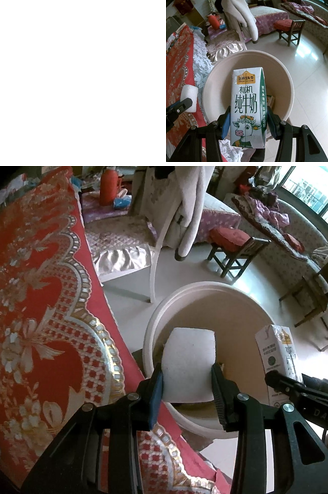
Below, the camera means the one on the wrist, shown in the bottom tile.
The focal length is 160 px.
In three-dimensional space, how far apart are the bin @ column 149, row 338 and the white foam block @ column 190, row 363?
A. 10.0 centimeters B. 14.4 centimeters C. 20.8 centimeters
A.
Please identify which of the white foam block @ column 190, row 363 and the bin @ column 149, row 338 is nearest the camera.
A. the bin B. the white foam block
B.
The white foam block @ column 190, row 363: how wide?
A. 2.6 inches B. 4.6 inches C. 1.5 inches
C.
